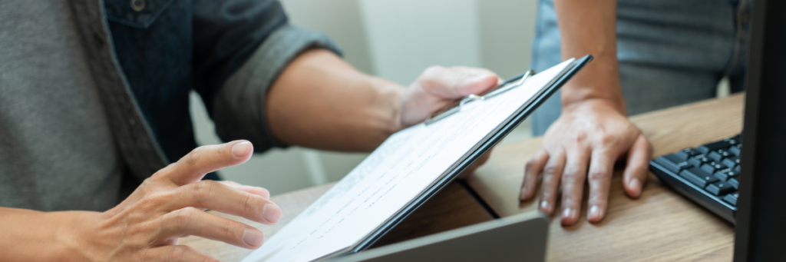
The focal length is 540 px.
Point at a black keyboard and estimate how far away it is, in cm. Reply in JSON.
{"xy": [705, 174], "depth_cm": 55.1}
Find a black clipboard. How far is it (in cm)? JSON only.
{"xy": [481, 149], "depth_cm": 42.1}
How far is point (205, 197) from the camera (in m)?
0.47
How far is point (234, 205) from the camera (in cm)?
46.7
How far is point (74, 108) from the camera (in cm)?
81.1
